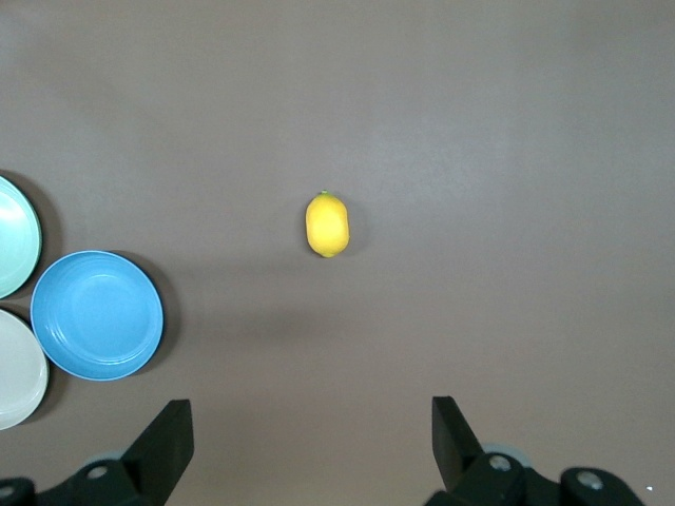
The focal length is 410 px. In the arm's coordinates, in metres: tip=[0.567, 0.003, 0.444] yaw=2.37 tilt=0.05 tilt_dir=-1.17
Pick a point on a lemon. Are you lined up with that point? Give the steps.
Lemon: at (327, 221)
Going straight down, the gripper lands at: (342, 264)
Error right in the image ~ -0.018 m
Error up in the image ~ 0.066 m
Image right, in the arm's axes = (cos(yaw), sin(yaw)) = (cos(2.37), sin(2.37)) = (-0.717, 0.697)
Image up, in the arm's axes = (-sin(yaw), cos(yaw)) = (-0.697, -0.717)
Move = error right * image right + error up * image up = -0.018 * (-0.717, 0.697) + 0.066 * (-0.697, -0.717) = (-0.033, -0.060) m
New position = tip + move = (0.567, 0.003) + (-0.033, -0.060) = (0.534, -0.057) m
Length of the move = sqrt((-0.033)**2 + (-0.060)**2) = 0.068 m
Lined up (within 0.02 m)? 0.068 >= 0.02, so no
